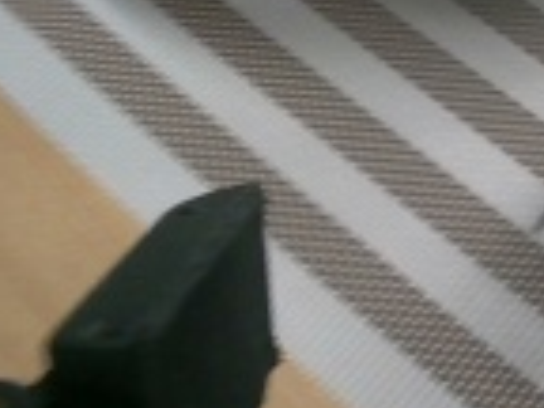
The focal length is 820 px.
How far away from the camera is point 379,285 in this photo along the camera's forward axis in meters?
0.162

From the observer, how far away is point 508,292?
0.511 ft

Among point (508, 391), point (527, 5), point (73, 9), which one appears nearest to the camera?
point (508, 391)

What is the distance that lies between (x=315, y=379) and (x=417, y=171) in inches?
1.85

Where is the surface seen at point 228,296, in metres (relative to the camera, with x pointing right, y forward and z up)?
(-0.004, 0.086, -0.009)

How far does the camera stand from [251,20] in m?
0.192

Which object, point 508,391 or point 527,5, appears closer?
point 508,391

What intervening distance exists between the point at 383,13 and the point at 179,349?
0.130 m

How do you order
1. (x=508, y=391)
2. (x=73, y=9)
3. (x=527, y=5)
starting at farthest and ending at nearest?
(x=73, y=9)
(x=527, y=5)
(x=508, y=391)

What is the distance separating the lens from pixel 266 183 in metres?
0.175

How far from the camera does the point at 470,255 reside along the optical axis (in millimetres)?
160

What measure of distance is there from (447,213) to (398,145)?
0.062 feet

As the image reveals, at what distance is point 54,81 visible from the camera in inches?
7.65

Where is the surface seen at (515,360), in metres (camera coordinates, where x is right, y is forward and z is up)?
(0.046, 0.151, -0.030)

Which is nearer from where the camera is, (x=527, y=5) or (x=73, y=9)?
(x=527, y=5)

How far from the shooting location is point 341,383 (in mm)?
156

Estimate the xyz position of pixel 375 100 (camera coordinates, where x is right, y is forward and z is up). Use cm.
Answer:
(2.3, 17.8, 2.3)

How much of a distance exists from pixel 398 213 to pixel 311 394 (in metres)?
0.040

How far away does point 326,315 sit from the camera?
0.161m

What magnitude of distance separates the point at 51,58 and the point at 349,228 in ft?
0.259

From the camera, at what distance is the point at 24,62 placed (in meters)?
0.198
